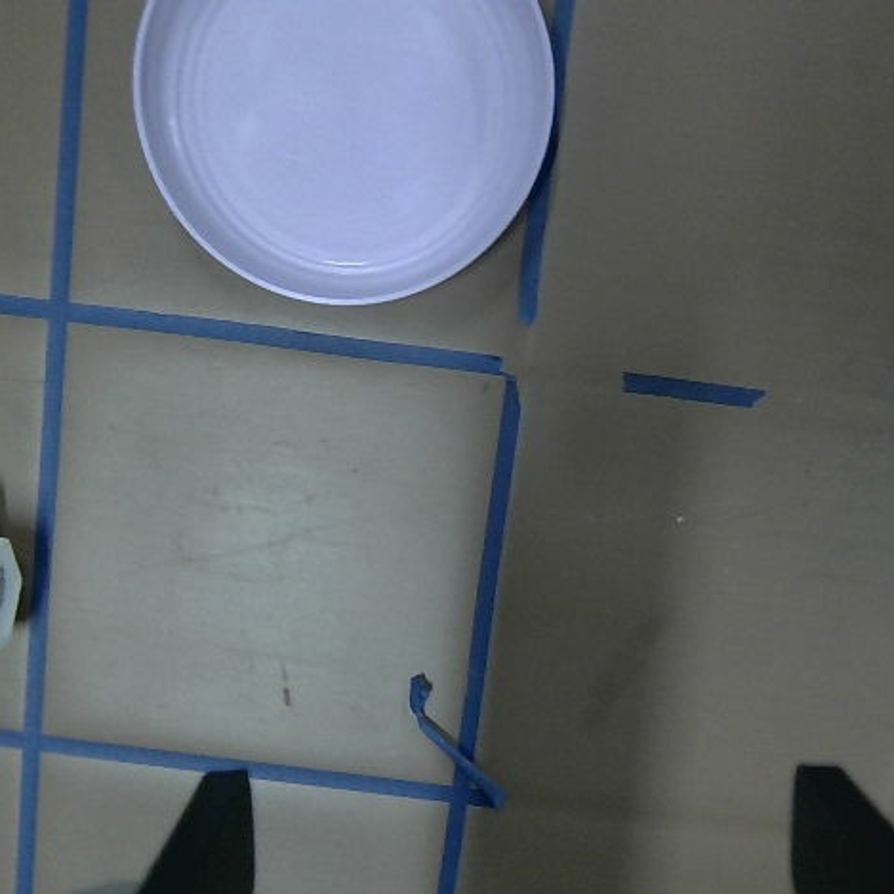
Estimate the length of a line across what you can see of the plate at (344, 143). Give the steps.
Actual span ≈ 19.2 cm
Edges: (143, 152), (546, 152)
Span in pixels = 546 - 143 = 403 px
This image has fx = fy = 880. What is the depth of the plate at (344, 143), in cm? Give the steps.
Distance from the camera = focal length · actual span / span in pixels = 880 · 19.2 / 403 = 41.9 cm
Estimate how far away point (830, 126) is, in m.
0.443
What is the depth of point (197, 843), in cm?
12.0
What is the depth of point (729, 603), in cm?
47.8
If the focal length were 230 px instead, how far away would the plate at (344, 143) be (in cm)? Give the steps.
Distance from the camera = focal length · actual span / span in pixels = 230 · 19.2 / 403 = 11.0 cm
